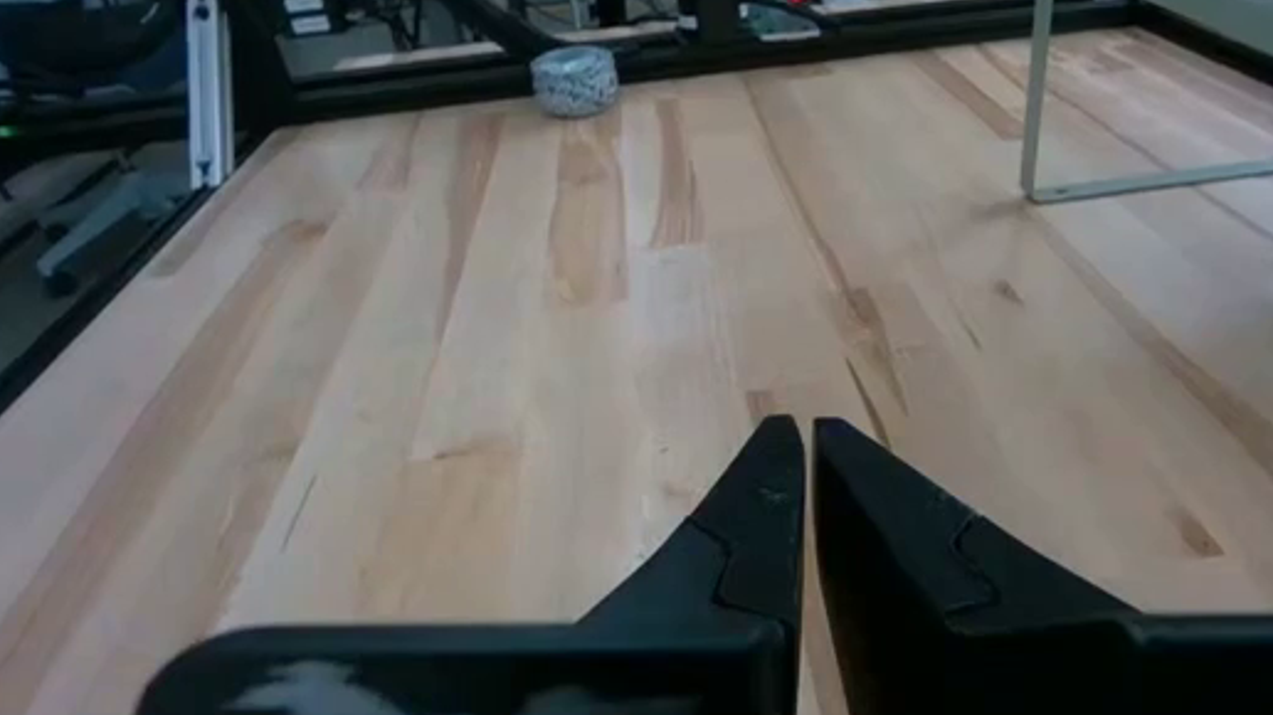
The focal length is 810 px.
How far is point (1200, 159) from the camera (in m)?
0.464
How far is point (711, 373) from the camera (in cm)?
33.2
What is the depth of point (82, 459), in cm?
31.5
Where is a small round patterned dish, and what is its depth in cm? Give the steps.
Position in the image: (576, 70)
Edges: (534, 82), (615, 82)
Size in pixels = 615 - 534 = 81 px
Real size: about 5.9 cm
Depth = focal length * real size / size in pixels = 810 * 5.9 / 81 = 59.0 cm
